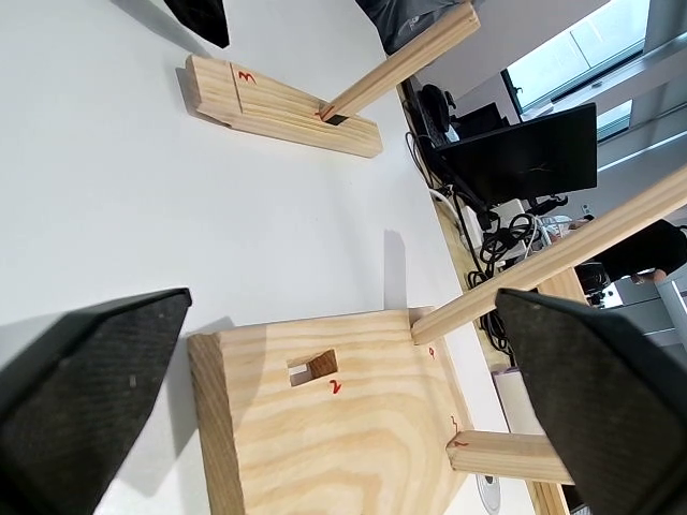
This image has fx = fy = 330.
**Question:** Judge whether pixel 110,222 lies more than 27 centimeters away from the camera.
[a] Yes
[b] No
**Answer:** [b]

**Question:** Kindly provide the distance between the dark monitor located at 515,149 and pixel 16,103.
[a] 66.4 centimeters
[b] 32.2 centimeters
**Answer:** [a]

**Question:** Between pixel 602,343 and the dark monitor located at 515,149, how much farther out is the latter?
[a] 53.5 centimeters
[b] 115.6 centimeters
[c] 24.8 centimeters
**Answer:** [a]

**Question:** What is the distance between the camera and pixel 326,87?
[a] 19.6 centimeters
[b] 35.6 centimeters
**Answer:** [b]

**Question:** Say how far pixel 442,134 is from pixel 422,93.
[a] 9.8 centimeters
[b] 14.2 centimeters
**Answer:** [a]

**Question:** I need to know: is pixel 410,472 over 46 centimeters from the camera?
[a] No
[b] Yes
**Answer:** [a]

**Question:** Give the depth of pixel 422,93 relative to the camera.
[a] 14.9 centimeters
[b] 71.5 centimeters
[c] 32.7 centimeters
[d] 6.8 centimeters
**Answer:** [b]

**Question:** Quick one: depth of pixel 16,103?
[a] 20.0 centimeters
[b] 7.5 centimeters
[c] 12.2 centimeters
**Answer:** [c]

